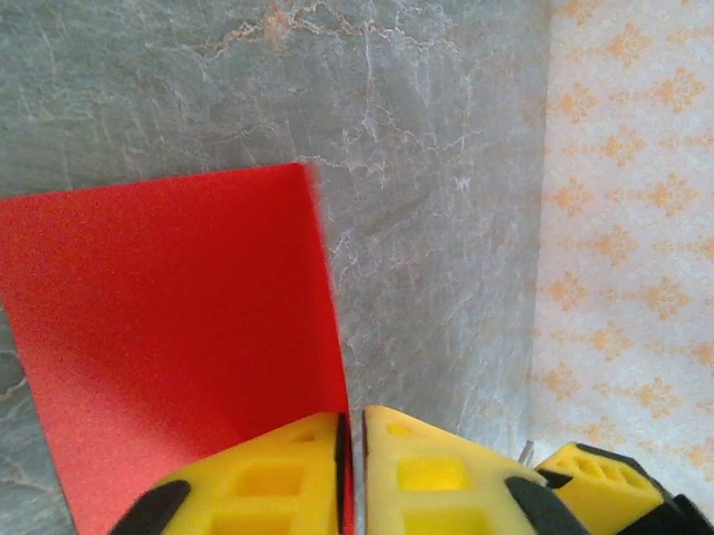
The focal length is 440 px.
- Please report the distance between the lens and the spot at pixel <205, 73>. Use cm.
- Estimated at 12.4 cm.
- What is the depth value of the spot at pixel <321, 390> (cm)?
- Approximately 16.4 cm.
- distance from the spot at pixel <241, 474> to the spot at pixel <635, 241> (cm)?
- Estimated: 69.4 cm.
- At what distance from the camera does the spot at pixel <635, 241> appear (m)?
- 0.617 m from the camera.
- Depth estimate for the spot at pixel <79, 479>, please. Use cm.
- Close to 10.0 cm.
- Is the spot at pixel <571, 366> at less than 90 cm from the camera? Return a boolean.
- True
